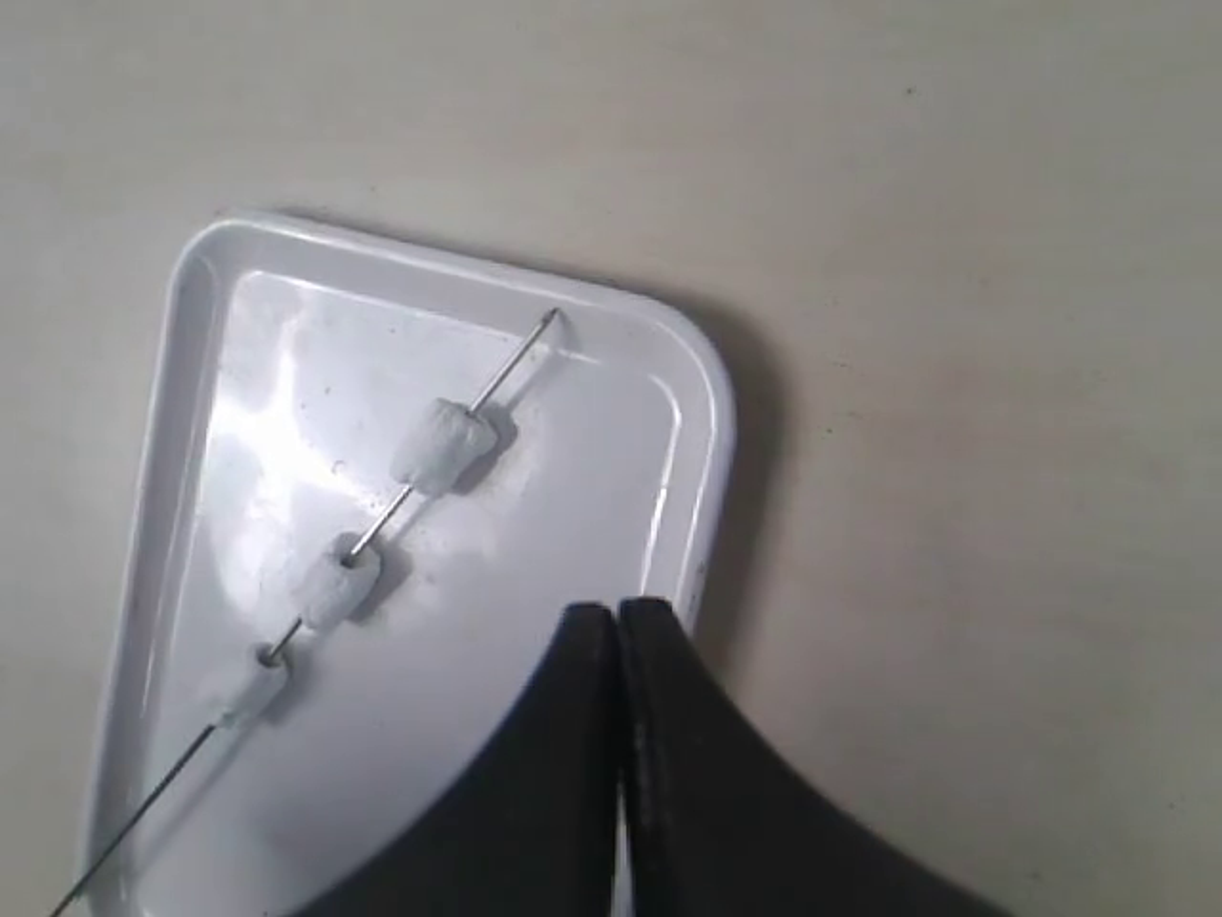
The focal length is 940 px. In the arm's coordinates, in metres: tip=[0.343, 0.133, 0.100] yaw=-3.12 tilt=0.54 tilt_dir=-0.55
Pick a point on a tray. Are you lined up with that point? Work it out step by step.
Tray: pixel (701, 392)
Spot straight below the gripper: (827, 531)
Error right in the picture ~ -0.031 m
Error up in the picture ~ 0.033 m
Picture right, in the arm's axes = (cos(yaw), sin(yaw)) = (cos(-3.12), sin(-3.12)) = (-1.000, -0.022)
Picture up, in the arm's axes = (-sin(yaw), cos(yaw)) = (0.022, -1.000)
Move = error right * picture right + error up * picture up = -0.031 * (-1.000, -0.022) + 0.033 * (0.022, -1.000) = (0.032, -0.032) m
New position = tip + move = (0.343, 0.133) + (0.032, -0.032) = (0.375, 0.101) m
Length of the move = sqrt(0.032**2 + (-0.032)**2) = 0.045 m
Lined up (within 0.02 m)? 0.045 >= 0.02, so no
